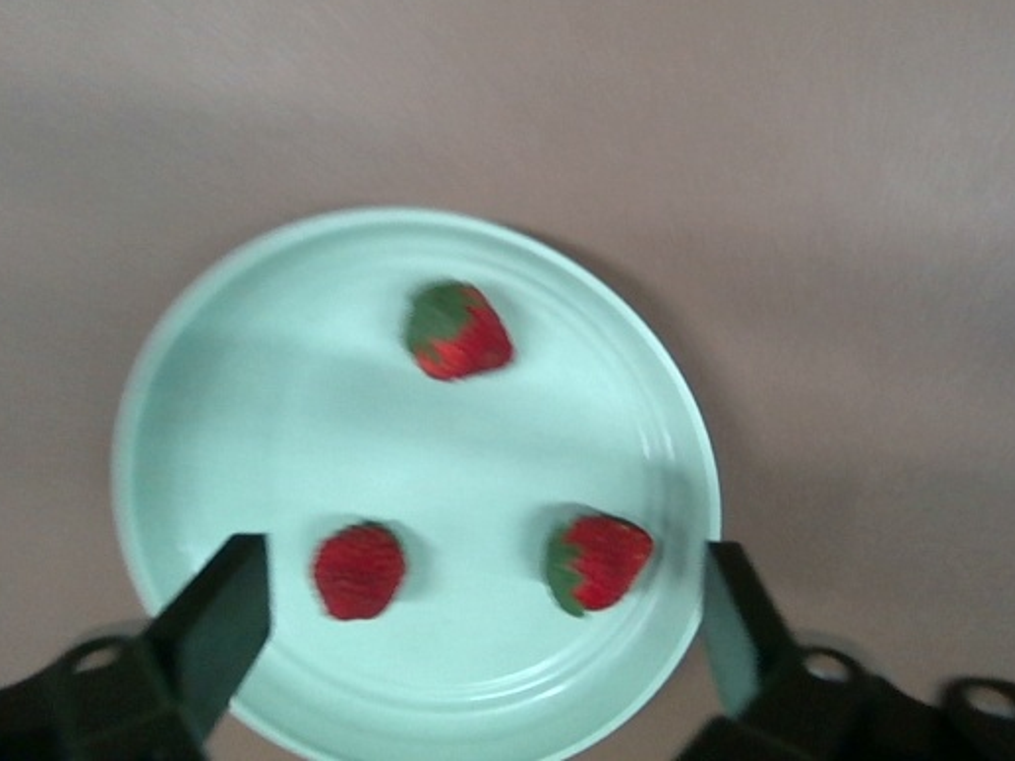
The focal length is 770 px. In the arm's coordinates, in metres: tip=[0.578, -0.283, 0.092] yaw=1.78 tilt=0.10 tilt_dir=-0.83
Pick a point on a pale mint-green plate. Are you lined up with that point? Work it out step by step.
Pale mint-green plate: at (282, 417)
Going straight down, the gripper lands at: (531, 439)
Offset right in the picture: about -0.089 m
Offset up in the picture: about 0.007 m
Picture right, in the arm's axes = (cos(yaw), sin(yaw)) = (cos(1.78), sin(1.78)) = (-0.208, 0.978)
Picture up, in the arm's axes = (-sin(yaw), cos(yaw)) = (-0.978, -0.208)
Move = offset right * picture right + offset up * picture up = -0.089 * (-0.208, 0.978) + 0.007 * (-0.978, -0.208) = (0.012, -0.088) m
Goal = tip + move = (0.578, -0.283) + (0.012, -0.088) = (0.590, -0.371) m
Length of the move = sqrt(0.012^2 + (-0.088)^2) = 0.089 m
Lined up (within 0.02 m)? 0.089 >= 0.02, so no
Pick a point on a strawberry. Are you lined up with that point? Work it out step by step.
Strawberry: at (457, 337)
Going straight down, the gripper lands at: (531, 439)
Offset right in the picture: about -0.019 m
Offset up in the picture: about 0.041 m
Picture right, in the arm's axes = (cos(yaw), sin(yaw)) = (cos(1.78), sin(1.78)) = (-0.208, 0.978)
Picture up, in the arm's axes = (-sin(yaw), cos(yaw)) = (-0.978, -0.208)
Move = offset right * picture right + offset up * picture up = -0.019 * (-0.208, 0.978) + 0.041 * (-0.978, -0.208) = (-0.036, -0.027) m
Goal = tip + move = (0.578, -0.283) + (-0.036, -0.027) = (0.542, -0.310) m
Length of the move = sqrt((-0.036)^2 + (-0.027)^2) = 0.045 m
Lined up (within 0.02 m)? 0.045 >= 0.02, so no
